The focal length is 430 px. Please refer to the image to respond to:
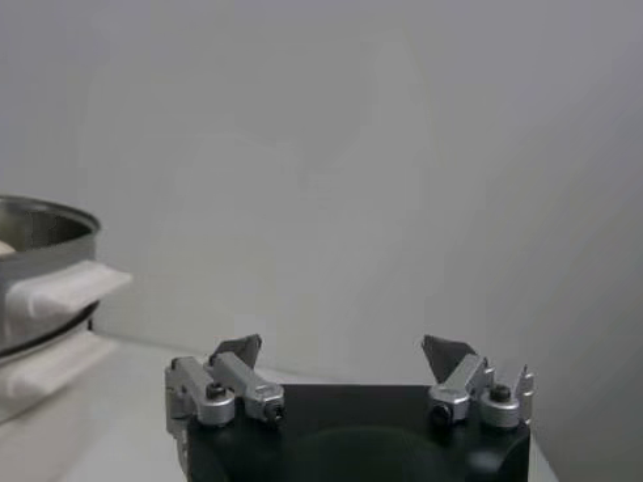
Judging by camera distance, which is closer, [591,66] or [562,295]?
[591,66]

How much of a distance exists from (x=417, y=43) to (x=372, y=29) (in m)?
0.057

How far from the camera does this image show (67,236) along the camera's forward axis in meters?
0.449

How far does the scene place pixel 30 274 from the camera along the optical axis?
0.299m

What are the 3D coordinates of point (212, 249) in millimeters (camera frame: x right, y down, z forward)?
(-153, 12, 604)

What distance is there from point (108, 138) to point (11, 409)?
1.320 feet

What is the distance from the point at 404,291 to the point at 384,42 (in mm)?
313

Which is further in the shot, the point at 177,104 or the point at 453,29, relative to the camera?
the point at 177,104

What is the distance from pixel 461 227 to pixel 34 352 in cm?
45.9

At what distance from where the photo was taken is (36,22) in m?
0.597

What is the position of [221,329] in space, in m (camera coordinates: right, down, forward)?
(-0.145, 0.129, 0.624)

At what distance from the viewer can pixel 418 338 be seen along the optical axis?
0.576m

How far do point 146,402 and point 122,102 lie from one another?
15.68 inches

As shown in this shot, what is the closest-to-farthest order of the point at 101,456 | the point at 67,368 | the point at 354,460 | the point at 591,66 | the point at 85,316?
the point at 354,460 < the point at 67,368 < the point at 85,316 < the point at 101,456 < the point at 591,66

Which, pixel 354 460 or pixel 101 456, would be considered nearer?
pixel 354 460

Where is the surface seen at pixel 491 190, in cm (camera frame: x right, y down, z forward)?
(20.9, -6.2, 52.4)

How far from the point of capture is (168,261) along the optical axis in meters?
0.619

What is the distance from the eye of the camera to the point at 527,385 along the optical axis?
164 mm

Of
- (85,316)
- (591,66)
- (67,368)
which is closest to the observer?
(67,368)

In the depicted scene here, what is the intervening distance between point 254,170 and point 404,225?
0.210 metres

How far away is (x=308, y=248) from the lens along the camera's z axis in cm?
57.9

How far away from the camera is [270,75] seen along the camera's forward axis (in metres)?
0.552

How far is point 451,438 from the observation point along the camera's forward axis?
0.140 m
